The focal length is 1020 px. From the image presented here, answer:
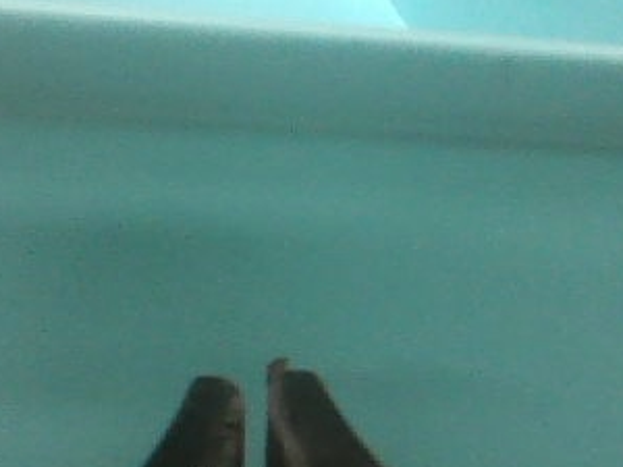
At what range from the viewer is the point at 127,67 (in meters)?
0.122

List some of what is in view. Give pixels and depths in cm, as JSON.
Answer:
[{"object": "box", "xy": [208, 312], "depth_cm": 14.9}]

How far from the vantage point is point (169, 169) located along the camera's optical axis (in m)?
0.132

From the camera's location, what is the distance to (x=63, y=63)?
0.393ft

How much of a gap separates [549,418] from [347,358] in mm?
39

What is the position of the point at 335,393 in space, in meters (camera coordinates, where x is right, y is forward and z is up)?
(0.004, 0.164, -0.025)

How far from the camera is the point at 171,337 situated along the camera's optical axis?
5.93 inches

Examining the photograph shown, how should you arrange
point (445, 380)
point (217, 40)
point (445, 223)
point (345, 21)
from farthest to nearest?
1. point (345, 21)
2. point (445, 380)
3. point (445, 223)
4. point (217, 40)

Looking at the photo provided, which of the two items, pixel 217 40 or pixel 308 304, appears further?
pixel 308 304

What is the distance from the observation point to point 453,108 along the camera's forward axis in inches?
5.24

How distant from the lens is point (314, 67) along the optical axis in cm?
12.6

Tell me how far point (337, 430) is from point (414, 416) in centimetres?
7.4

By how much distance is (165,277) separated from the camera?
14.3 centimetres

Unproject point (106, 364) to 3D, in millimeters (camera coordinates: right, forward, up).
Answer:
(-31, 152, -20)

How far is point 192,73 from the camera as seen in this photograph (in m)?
0.123

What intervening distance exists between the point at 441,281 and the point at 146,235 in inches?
1.75
